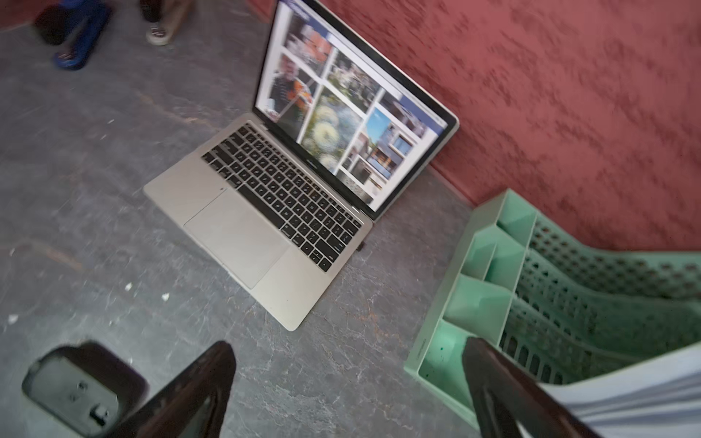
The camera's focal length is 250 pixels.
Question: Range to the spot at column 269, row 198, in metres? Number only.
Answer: 0.418

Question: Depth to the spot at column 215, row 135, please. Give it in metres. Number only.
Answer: 0.431

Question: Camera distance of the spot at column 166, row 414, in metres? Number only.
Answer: 0.063

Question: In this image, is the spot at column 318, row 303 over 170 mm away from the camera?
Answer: Yes.

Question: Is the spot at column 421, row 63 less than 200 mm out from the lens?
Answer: No.

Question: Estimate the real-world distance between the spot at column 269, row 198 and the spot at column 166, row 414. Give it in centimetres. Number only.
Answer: 37.2

